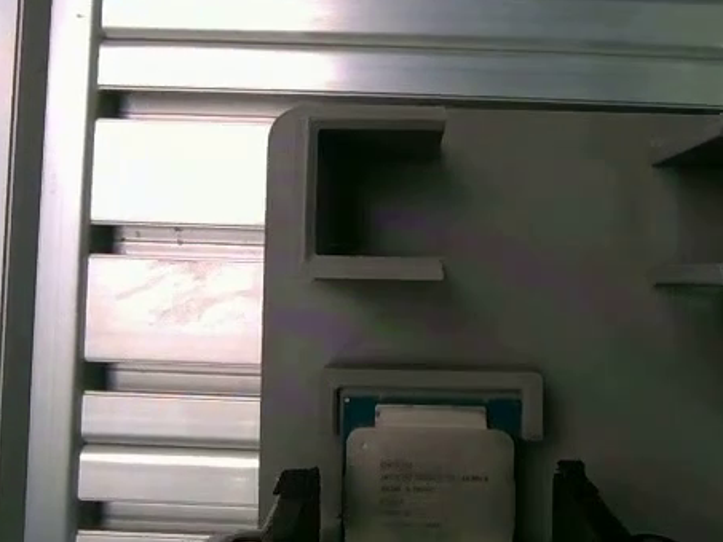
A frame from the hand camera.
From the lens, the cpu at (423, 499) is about 16 cm away.
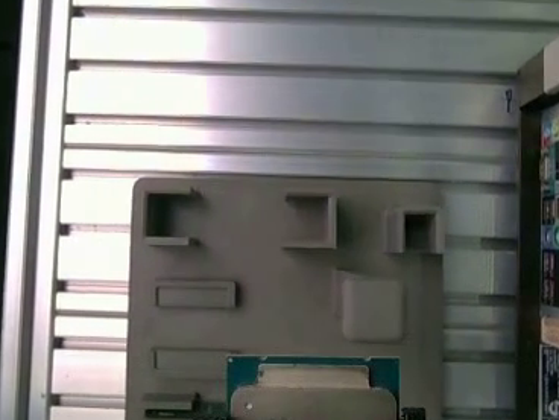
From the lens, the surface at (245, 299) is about 42 cm away.
